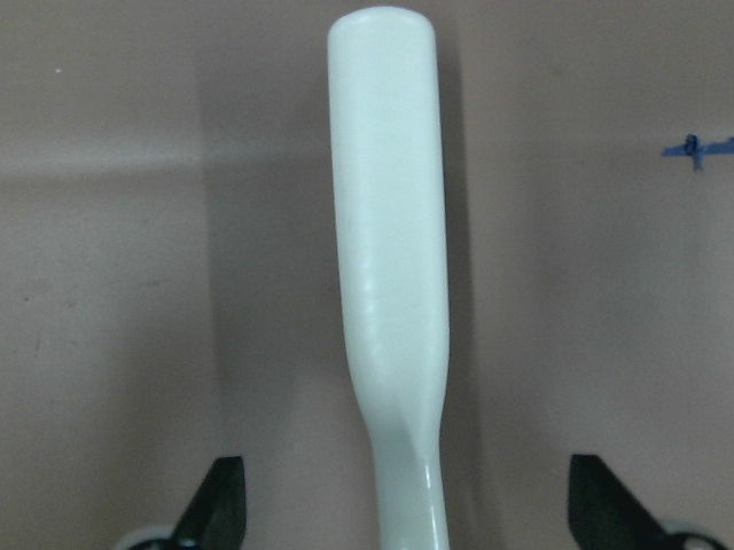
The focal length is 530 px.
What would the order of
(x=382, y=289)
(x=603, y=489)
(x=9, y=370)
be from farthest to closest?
(x=9, y=370)
(x=382, y=289)
(x=603, y=489)

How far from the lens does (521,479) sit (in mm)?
243

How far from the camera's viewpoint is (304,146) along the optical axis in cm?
23.6

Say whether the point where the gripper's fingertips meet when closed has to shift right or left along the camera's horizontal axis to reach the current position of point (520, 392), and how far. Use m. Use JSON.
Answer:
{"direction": "right", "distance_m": 0.056}

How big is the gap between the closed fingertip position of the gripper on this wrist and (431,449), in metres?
0.024

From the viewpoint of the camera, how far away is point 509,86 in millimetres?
240

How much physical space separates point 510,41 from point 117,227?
0.194m

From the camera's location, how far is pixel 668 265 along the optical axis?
24.5cm

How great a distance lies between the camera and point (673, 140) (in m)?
0.244

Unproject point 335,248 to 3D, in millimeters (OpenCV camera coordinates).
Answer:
(-15, -13, 238)

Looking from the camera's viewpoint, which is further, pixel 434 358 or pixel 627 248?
pixel 627 248

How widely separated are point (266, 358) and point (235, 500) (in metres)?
0.103

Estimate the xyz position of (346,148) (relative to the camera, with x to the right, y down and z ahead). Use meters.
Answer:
(-0.008, -0.043, 0.179)

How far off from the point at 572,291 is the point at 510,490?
95 millimetres

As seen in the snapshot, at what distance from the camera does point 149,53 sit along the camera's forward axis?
0.233 meters

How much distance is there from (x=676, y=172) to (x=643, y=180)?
0.62 inches

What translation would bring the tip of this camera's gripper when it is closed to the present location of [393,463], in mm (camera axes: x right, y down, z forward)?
(-4, 6, 21)

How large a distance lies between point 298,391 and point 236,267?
0.202ft

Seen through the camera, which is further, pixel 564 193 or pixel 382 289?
pixel 564 193

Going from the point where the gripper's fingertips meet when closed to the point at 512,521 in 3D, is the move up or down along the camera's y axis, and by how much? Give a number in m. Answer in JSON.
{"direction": "down", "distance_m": 0.054}

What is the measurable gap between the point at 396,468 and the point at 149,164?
164 mm

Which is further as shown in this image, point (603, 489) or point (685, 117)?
point (685, 117)

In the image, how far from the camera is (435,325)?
0.183 meters

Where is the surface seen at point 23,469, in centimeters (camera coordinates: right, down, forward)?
(-15.2, 8.4, 23.2)

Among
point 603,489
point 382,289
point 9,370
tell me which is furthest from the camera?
point 9,370

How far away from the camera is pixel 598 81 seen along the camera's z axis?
0.242m

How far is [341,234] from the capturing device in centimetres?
18.3
